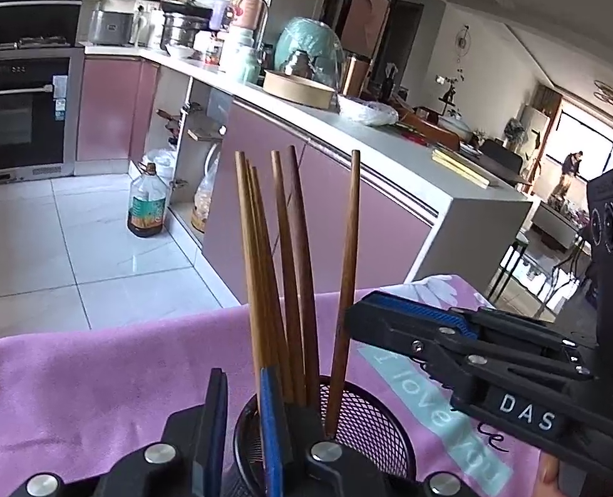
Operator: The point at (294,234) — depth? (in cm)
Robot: ~17.4 centimetres
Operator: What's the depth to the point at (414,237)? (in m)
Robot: ~0.742 metres
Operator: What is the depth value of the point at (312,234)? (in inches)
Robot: ~38.0 inches
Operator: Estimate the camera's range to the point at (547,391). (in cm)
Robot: ~9.7 centimetres
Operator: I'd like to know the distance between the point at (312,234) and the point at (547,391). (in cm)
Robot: ~87.4 centimetres
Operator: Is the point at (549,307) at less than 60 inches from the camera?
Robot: no
